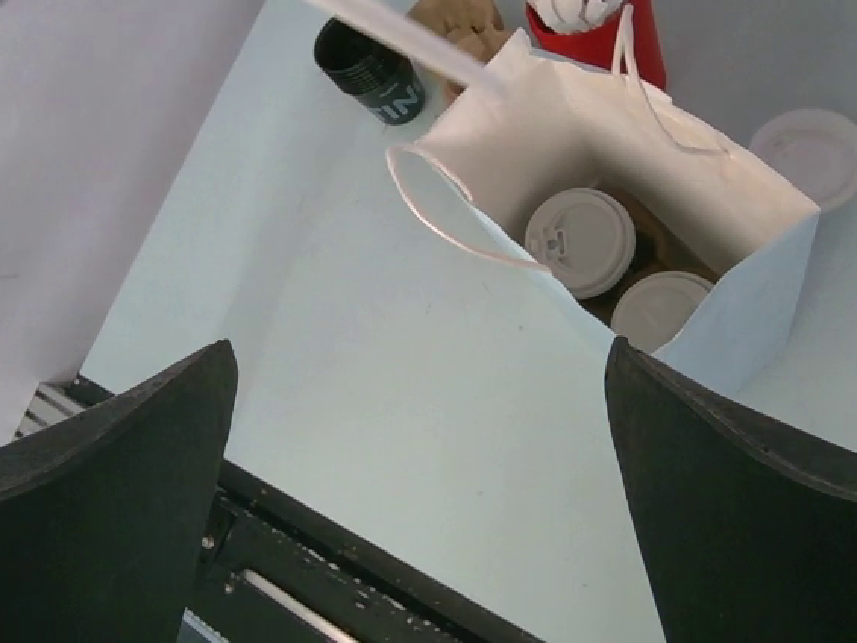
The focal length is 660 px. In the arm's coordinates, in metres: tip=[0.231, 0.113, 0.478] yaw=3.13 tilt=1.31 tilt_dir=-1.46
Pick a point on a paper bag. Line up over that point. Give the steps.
Paper bag: at (568, 128)
Going straight down, the gripper lands at: (657, 496)
Offset right in the image ≈ -0.015 m
Offset up in the image ≈ 0.265 m
Image right, in the arm's axes = (cos(yaw), sin(yaw)) = (cos(3.13), sin(3.13)) = (-1.000, 0.012)
Image up, in the arm's axes = (-sin(yaw), cos(yaw)) = (-0.012, -1.000)
Move = offset right × image right + offset up × image up = -0.015 × (-1.000, 0.012) + 0.265 × (-0.012, -1.000) = (0.012, -0.265) m
Goal = tip + move = (0.231, 0.113) + (0.012, -0.265) = (0.243, -0.152) m
Length of the move = √(0.012² + (-0.265)²) = 0.265 m
Already lined up (within 0.02 m)? 0.265 ≥ 0.02, so no
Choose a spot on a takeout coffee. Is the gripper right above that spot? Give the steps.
Takeout coffee: at (580, 240)
Going straight down, the gripper lands at: (657, 496)
Offset right in the image ≈ -0.023 m
Offset up in the image ≈ 0.192 m
Image right, in the arm's axes = (cos(yaw), sin(yaw)) = (cos(3.13), sin(3.13)) = (-1.000, 0.012)
Image up, in the arm's axes = (-sin(yaw), cos(yaw)) = (-0.012, -1.000)
Move = offset right × image right + offset up × image up = -0.023 × (-1.000, 0.012) + 0.192 × (-0.012, -1.000) = (0.021, -0.192) m
Goal = tip + move = (0.231, 0.113) + (0.021, -0.192) = (0.252, -0.079) m
Length of the move = √(0.021² + (-0.192)²) = 0.193 m
Lined up (within 0.02 m)? 0.193 ≥ 0.02, so no
